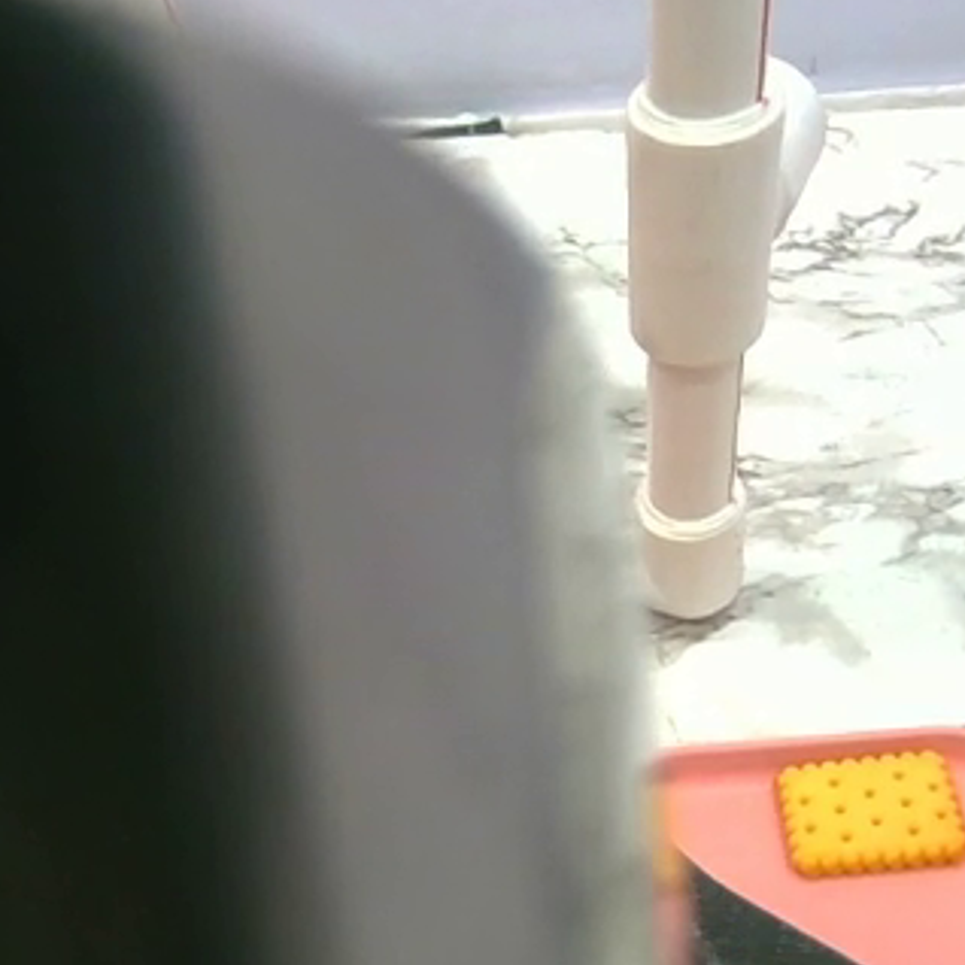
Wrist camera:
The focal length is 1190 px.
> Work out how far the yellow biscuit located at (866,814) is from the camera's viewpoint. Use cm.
32.7
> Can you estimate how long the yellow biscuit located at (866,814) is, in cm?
4.7
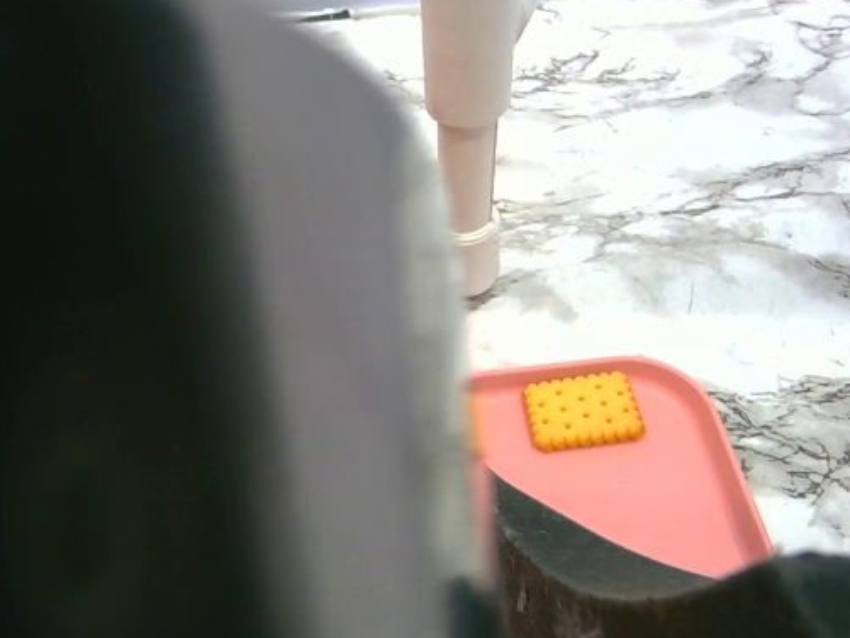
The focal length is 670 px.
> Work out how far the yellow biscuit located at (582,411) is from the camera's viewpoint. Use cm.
29.5
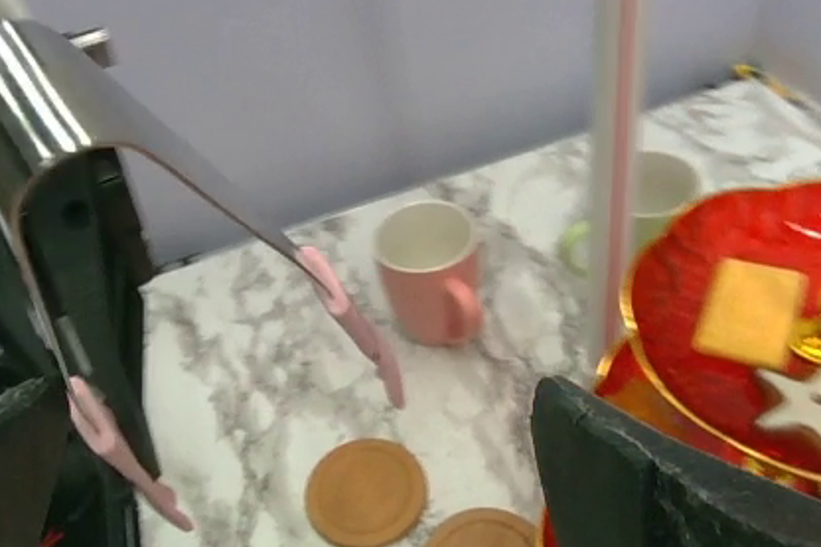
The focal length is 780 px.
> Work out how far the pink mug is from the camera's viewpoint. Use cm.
64.7
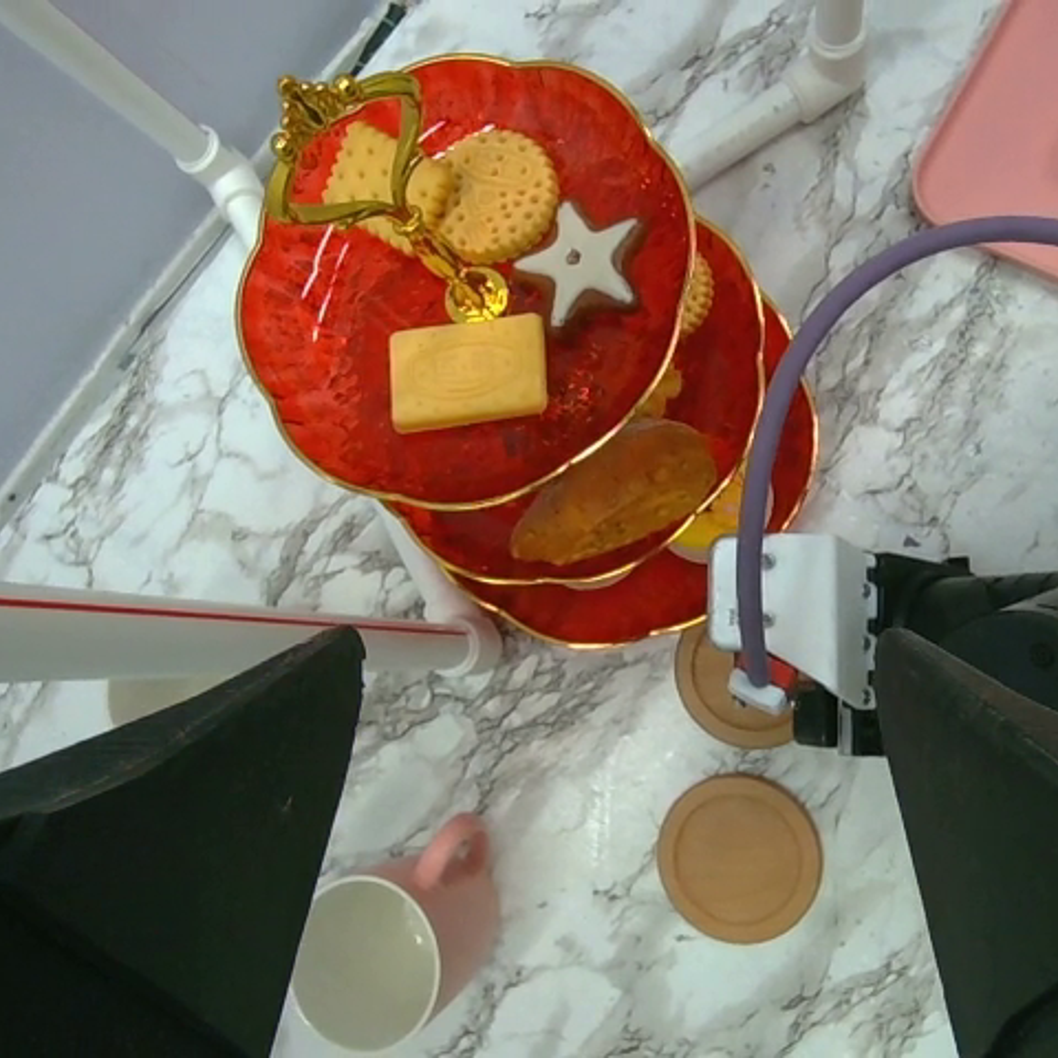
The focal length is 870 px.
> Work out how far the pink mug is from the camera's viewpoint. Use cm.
49.7
